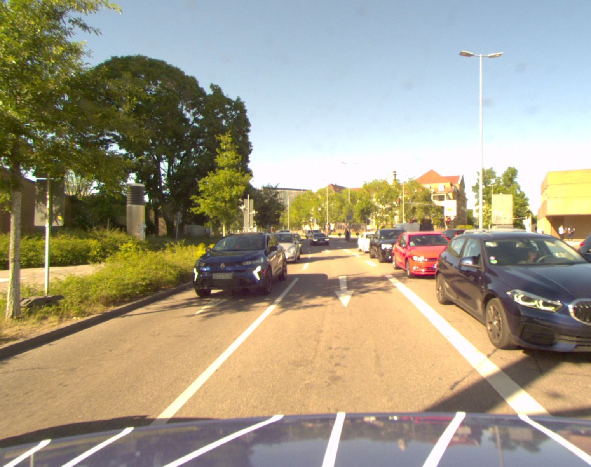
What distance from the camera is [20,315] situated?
6.82 m

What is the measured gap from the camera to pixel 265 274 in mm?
8637

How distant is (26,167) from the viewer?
574 cm

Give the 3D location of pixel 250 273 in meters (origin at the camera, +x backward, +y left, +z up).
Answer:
(-8.38, 0.94, -0.94)

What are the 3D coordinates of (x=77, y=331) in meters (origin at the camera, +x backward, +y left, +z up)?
(-6.54, 3.60, -1.67)

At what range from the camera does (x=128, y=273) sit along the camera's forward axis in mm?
9244

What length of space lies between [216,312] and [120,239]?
13.8m

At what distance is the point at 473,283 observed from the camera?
16.1 feet

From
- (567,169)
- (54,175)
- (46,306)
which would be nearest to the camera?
(54,175)

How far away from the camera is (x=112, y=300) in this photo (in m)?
8.13

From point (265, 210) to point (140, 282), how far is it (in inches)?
798

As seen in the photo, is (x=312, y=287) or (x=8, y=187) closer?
(x=8, y=187)

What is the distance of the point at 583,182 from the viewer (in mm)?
32735

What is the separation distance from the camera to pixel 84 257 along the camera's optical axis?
17.5 metres

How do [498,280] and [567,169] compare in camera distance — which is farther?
[567,169]

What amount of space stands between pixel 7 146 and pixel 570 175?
4323 cm

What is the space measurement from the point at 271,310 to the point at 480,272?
4486 millimetres

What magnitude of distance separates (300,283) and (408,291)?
3620 mm

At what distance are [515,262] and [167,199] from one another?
113 ft

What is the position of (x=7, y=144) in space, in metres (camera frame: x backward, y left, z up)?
(-5.80, 4.11, 1.29)

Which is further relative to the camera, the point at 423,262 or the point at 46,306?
the point at 423,262

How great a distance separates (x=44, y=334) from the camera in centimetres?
646

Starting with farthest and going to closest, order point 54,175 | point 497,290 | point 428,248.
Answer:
1. point 428,248
2. point 54,175
3. point 497,290
